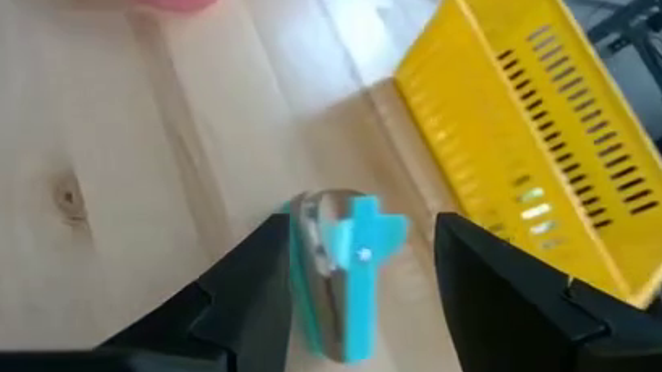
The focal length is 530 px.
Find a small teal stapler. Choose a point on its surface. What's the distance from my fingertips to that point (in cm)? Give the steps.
Where the fingertips would meet: at (377, 242), depth ≈ 10.9 cm
Small teal stapler: at (345, 275), depth ≈ 15.8 cm
Ahead = object depth - fingertip depth = 15.8 - 10.9 = 4.9 cm
Right of the fingertips ≈ -0.5 cm
Down from the fingertips ≈ 1.8 cm
Straight-line distance = √(ahead² + right² + down²) = √(4.9² + (-0.5)² + 1.8²) = 5.2 cm
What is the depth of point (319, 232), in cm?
16.0
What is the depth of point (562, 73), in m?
0.301
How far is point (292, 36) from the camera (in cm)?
23.8
